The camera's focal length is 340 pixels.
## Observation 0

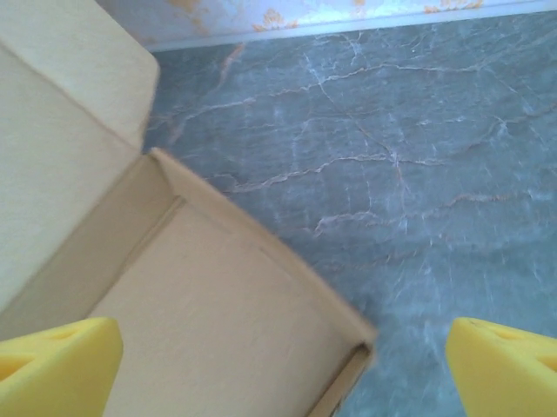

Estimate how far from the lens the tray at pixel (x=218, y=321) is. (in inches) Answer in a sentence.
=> The tray at pixel (x=218, y=321) appears at a camera distance of 8.5 inches.
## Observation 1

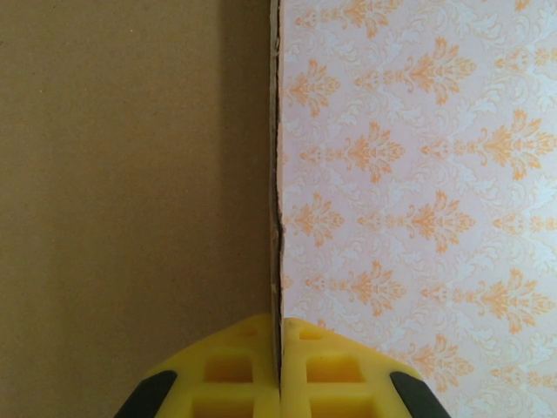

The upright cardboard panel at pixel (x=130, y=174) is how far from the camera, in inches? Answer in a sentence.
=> The estimated depth of the upright cardboard panel at pixel (x=130, y=174) from the camera is 4.9 inches.
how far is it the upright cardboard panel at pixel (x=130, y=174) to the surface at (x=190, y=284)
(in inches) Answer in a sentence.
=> From the upright cardboard panel at pixel (x=130, y=174) to the surface at (x=190, y=284) it is 1.8 inches.
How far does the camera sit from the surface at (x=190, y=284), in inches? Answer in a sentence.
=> The range from the camera to the surface at (x=190, y=284) is 4.8 inches.
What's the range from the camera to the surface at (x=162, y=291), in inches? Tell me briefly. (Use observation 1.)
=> The depth of the surface at (x=162, y=291) is 4.9 inches.
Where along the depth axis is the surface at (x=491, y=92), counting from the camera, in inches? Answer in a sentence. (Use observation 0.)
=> Looking through the camera, the surface at (x=491, y=92) is about 8.7 inches away.
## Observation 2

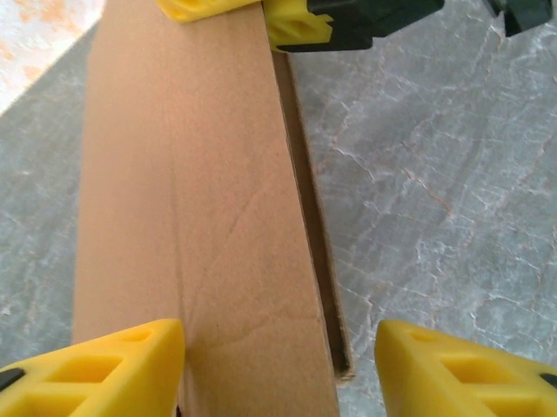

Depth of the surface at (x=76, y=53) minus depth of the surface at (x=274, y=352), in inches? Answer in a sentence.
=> The front-to-back separation from the surface at (x=274, y=352) back to the surface at (x=76, y=53) is 11.8 inches.
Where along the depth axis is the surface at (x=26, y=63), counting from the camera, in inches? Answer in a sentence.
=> In this image, the depth of the surface at (x=26, y=63) is roughly 15.6 inches.
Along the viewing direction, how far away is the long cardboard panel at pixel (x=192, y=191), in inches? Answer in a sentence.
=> The image puts the long cardboard panel at pixel (x=192, y=191) at a depth of 4.3 inches.
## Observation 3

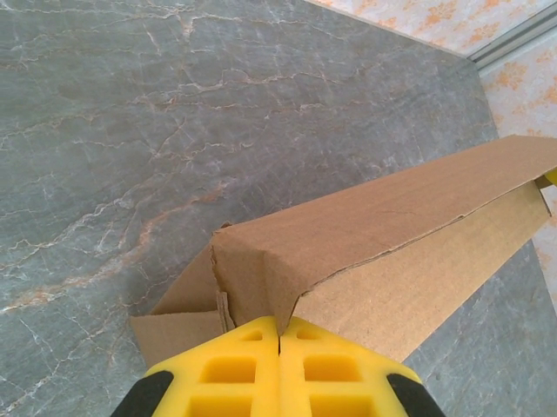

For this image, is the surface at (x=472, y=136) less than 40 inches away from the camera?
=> Yep.
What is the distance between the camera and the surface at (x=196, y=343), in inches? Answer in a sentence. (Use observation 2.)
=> Looking through the camera, the surface at (x=196, y=343) is about 3.8 inches away.
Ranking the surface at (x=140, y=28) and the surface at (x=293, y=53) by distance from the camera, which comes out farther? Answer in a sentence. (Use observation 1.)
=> Of the surface at (x=140, y=28) and the surface at (x=293, y=53), the one farther from the camera is the surface at (x=293, y=53).
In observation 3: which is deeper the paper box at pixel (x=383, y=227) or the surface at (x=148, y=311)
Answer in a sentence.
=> Of the paper box at pixel (x=383, y=227) and the surface at (x=148, y=311), the camera is farther from the surface at (x=148, y=311).
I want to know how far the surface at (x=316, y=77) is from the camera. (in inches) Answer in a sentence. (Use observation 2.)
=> The distance between the lens and the surface at (x=316, y=77) is 10.8 inches.
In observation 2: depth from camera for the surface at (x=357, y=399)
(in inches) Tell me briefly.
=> The surface at (x=357, y=399) sits 8.0 inches from the camera.
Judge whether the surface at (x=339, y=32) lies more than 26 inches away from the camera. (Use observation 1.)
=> Nope.
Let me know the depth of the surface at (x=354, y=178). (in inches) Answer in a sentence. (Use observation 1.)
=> The range from the camera to the surface at (x=354, y=178) is 14.0 inches.
